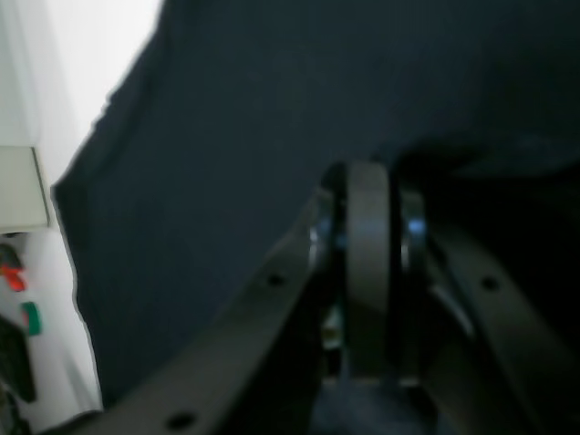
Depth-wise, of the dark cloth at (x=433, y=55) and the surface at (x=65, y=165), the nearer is the dark cloth at (x=433, y=55).
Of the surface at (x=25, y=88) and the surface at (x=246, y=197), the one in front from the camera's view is the surface at (x=246, y=197).
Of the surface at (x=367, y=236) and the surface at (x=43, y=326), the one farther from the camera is the surface at (x=43, y=326).
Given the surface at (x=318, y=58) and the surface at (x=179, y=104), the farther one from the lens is the surface at (x=179, y=104).
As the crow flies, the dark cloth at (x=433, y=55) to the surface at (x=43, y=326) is 77.3 centimetres.
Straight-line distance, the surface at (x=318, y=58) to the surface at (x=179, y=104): 13.8 centimetres.
